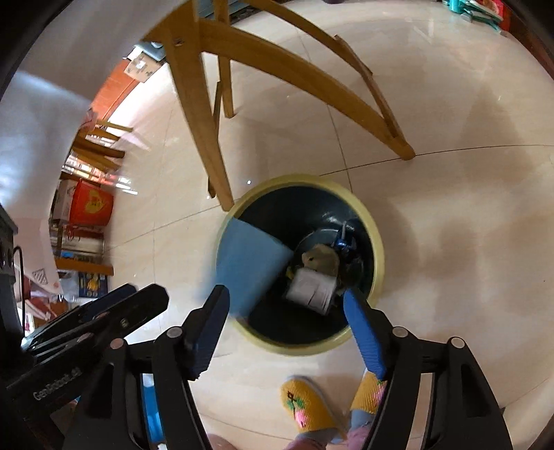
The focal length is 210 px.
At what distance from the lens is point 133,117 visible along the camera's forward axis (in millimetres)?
1079

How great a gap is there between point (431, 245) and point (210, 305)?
506 millimetres

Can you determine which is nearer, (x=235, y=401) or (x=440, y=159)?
(x=440, y=159)

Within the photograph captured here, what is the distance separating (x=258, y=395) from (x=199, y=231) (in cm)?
56.9

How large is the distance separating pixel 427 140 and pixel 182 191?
82.4 centimetres

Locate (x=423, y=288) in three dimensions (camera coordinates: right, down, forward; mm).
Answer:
(337, 127, 426)

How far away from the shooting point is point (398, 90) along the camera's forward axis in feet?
1.548

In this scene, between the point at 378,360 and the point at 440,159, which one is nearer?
the point at 378,360

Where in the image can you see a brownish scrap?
(320, 258)

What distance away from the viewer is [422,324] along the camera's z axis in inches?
16.34

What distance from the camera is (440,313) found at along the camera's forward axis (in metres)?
0.402

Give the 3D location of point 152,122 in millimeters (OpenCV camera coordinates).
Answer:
(-775, -665, 929)

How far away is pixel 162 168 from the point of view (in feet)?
2.597

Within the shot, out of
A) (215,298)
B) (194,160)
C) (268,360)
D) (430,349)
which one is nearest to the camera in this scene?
(430,349)

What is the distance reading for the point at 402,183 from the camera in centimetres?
45.5

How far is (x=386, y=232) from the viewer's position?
468 mm

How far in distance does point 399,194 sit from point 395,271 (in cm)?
18.8

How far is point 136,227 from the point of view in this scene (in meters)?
0.816
